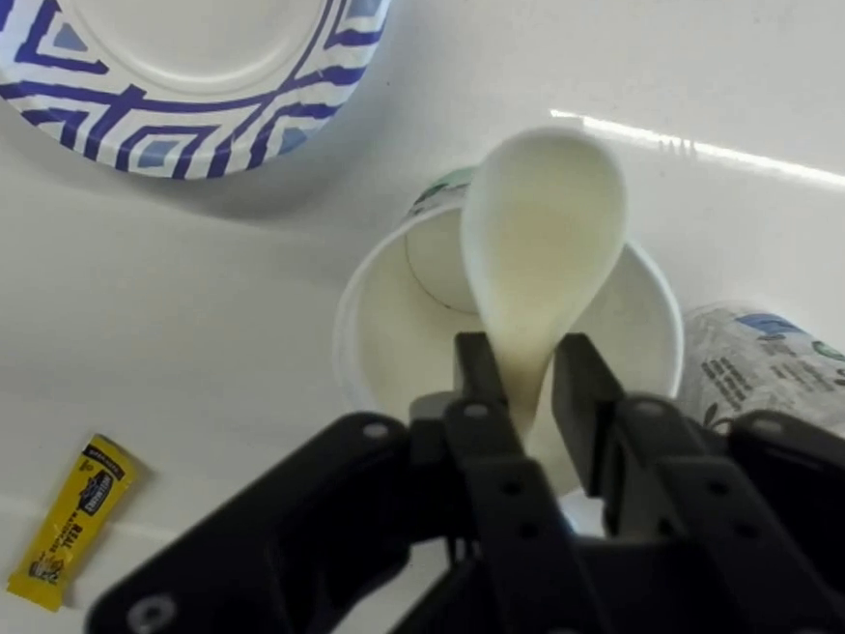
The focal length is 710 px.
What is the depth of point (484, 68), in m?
0.260
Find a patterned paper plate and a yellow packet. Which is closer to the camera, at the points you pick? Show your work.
Patterned paper plate: at (182, 131), depth ≈ 24.7 cm
Yellow packet: at (73, 522), depth ≈ 33.7 cm
Comparison: 24.7 < 33.7
Closer to the camera: patterned paper plate
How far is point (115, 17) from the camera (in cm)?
25.6
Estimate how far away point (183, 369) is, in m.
0.313
